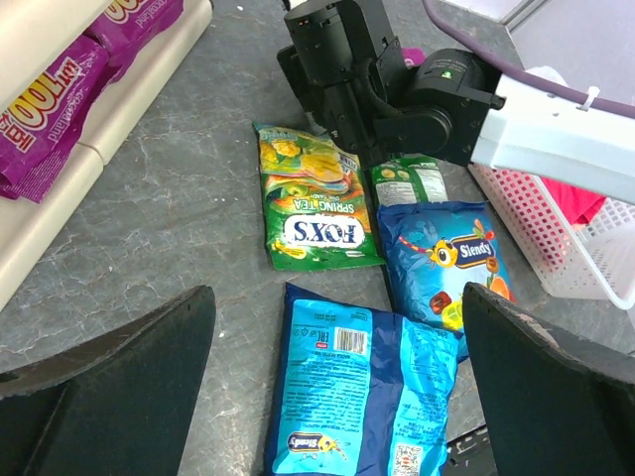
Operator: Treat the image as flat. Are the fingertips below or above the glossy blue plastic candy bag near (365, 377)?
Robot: Above
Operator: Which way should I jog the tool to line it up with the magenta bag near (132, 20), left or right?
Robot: left
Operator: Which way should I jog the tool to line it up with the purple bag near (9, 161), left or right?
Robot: left
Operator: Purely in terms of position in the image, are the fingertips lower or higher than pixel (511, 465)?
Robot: Higher
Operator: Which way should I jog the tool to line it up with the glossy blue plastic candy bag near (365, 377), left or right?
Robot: right
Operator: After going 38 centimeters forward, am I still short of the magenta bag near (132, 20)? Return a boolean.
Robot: False
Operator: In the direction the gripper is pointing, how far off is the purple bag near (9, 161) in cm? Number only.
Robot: 13.7
